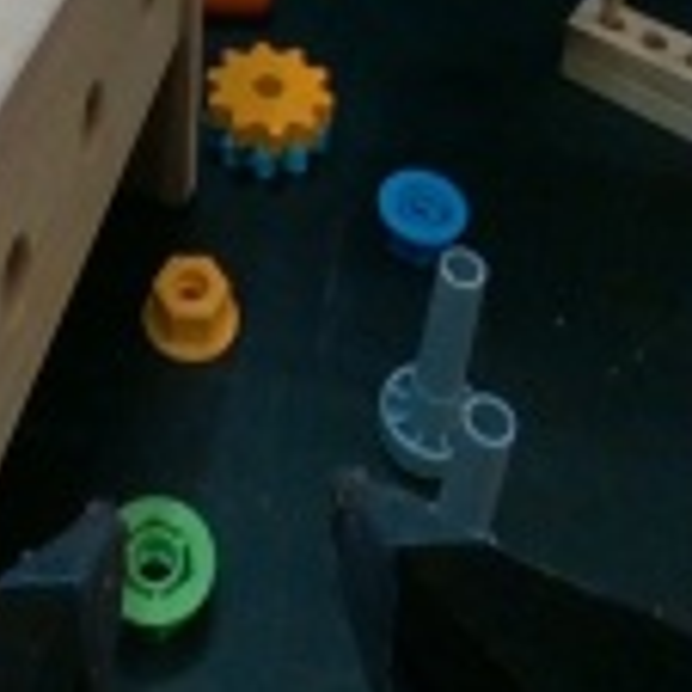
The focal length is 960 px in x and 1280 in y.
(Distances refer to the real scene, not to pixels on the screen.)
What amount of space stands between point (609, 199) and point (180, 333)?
0.587 feet

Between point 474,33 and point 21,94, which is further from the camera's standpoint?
point 474,33

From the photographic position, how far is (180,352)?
0.31 metres

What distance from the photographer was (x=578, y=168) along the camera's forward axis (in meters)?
0.40

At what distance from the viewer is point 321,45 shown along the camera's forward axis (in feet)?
1.39

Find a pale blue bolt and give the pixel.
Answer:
[462,376]

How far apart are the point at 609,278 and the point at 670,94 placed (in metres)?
0.09

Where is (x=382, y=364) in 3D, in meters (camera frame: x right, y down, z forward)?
(0.011, 0.005, 0.321)

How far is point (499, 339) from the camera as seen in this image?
335mm

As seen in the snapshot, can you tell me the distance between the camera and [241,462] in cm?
28.9

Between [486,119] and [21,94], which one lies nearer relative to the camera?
[21,94]

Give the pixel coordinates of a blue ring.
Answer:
(425, 211)

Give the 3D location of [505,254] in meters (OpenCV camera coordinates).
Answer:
(0.057, -0.025, 0.361)

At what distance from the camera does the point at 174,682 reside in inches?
9.59

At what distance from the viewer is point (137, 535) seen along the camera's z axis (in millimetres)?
255

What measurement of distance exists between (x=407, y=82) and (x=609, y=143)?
8.4 centimetres

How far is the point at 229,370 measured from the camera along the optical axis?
0.31 metres

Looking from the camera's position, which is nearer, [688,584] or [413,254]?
[688,584]

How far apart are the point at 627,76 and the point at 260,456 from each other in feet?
0.74
